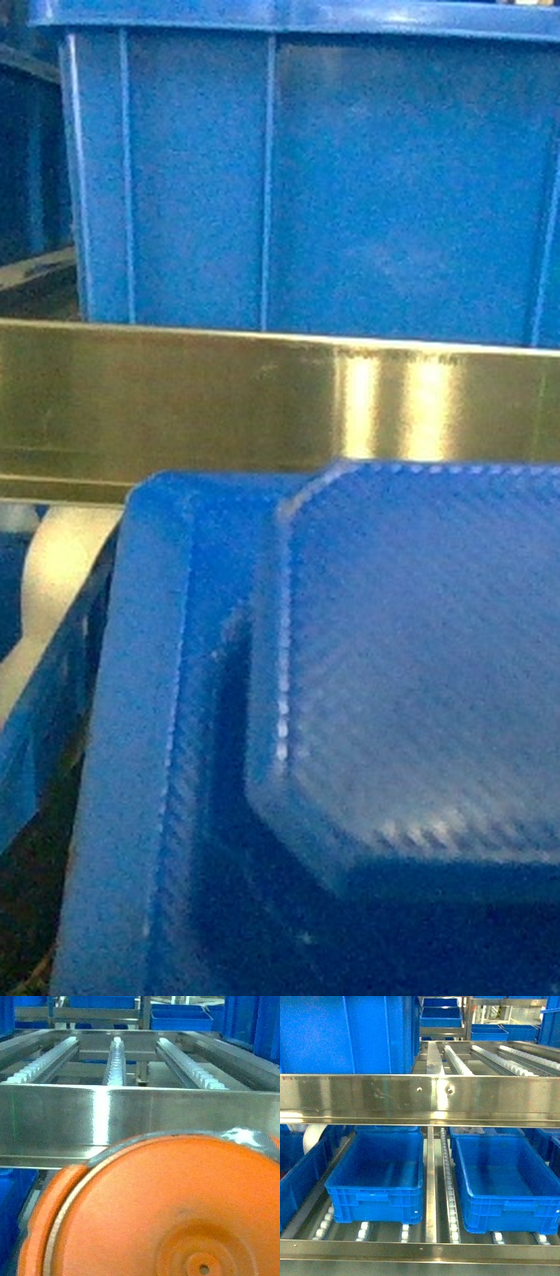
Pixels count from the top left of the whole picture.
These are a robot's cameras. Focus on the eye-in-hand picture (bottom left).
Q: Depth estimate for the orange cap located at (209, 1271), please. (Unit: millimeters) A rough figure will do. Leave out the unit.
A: 74
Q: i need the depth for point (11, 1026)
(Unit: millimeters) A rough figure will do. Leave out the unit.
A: 1202
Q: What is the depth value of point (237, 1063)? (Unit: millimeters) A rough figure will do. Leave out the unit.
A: 744
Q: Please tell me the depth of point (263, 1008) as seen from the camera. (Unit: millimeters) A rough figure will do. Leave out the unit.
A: 826
